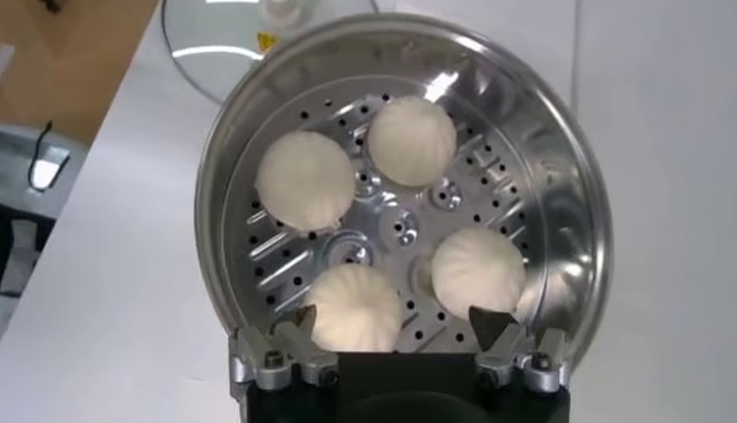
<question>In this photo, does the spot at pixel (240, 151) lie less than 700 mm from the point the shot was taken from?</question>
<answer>yes</answer>
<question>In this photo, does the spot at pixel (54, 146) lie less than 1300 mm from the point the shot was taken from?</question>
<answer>yes</answer>
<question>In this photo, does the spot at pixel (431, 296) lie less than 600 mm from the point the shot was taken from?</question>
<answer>yes</answer>
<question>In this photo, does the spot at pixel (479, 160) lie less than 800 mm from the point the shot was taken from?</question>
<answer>yes</answer>
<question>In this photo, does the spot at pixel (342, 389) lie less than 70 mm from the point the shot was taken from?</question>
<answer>no</answer>
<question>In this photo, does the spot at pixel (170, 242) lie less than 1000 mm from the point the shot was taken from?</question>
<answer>yes</answer>
